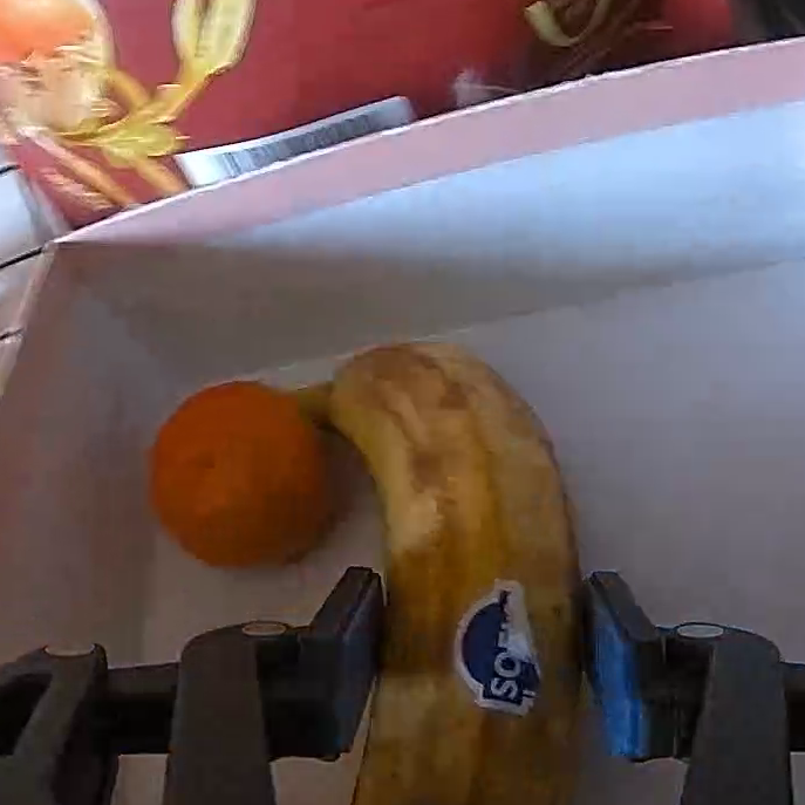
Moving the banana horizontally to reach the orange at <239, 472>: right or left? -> Left
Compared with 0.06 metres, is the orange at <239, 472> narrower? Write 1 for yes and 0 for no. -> 1
